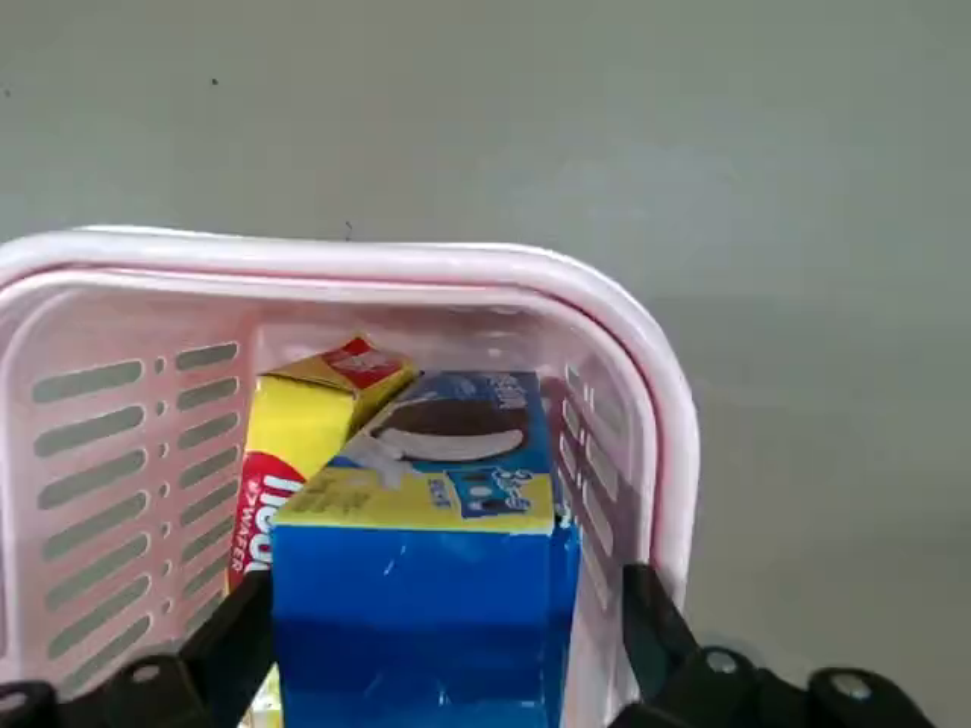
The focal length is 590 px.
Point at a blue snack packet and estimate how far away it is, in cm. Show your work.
Pixel: (431, 593)
Opposite edges: (272, 549), (578, 549)
Size in the image = 578 − 272 = 306 px
Physical size ≈ 6.4 cm
Depth = focal length × physical size / size in the image = 590 × 6.4 / 306 = 12.3 cm
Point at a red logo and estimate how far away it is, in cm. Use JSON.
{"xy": [261, 490], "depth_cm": 20.9}
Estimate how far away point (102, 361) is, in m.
0.193
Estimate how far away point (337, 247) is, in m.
0.137
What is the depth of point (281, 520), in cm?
12.1
